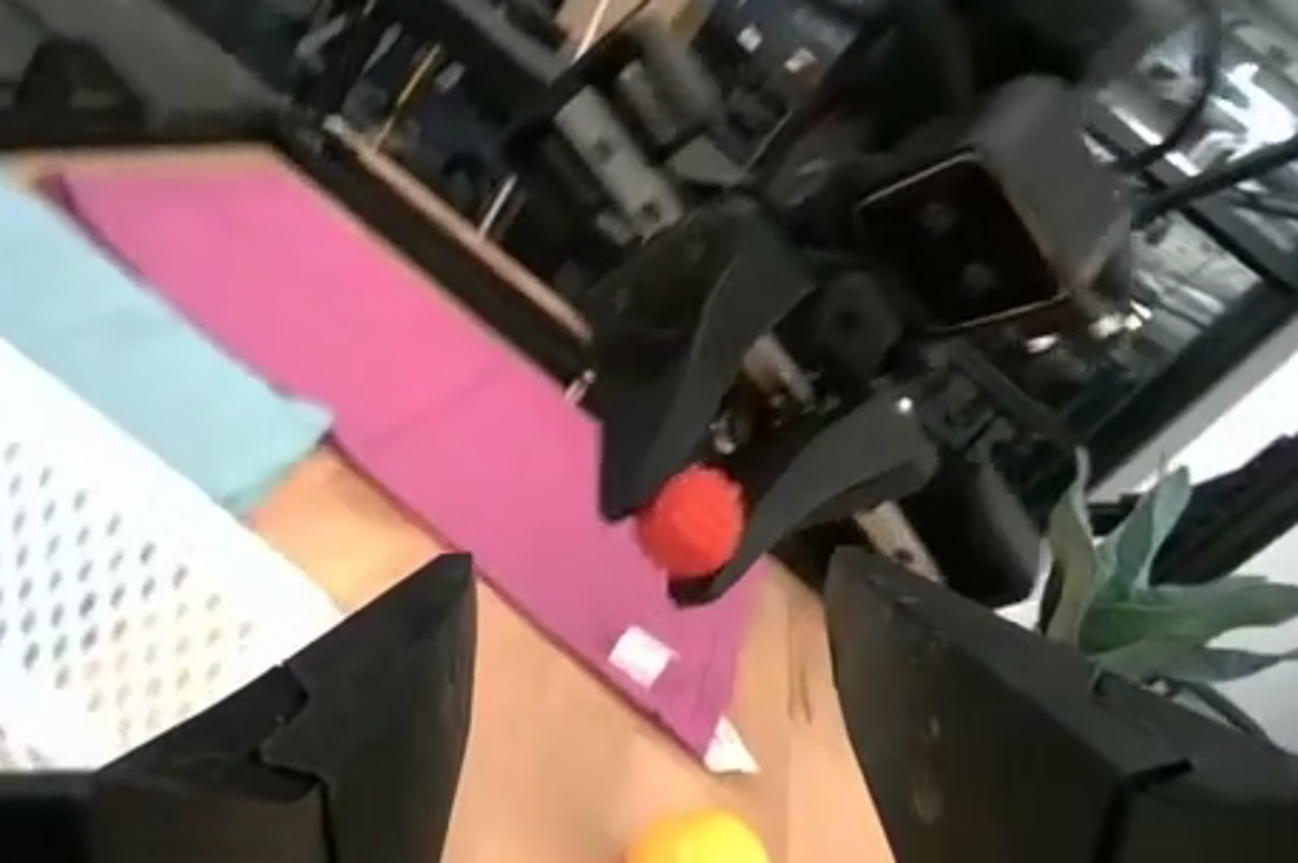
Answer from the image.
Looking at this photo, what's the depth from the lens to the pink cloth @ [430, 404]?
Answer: 55.2 cm
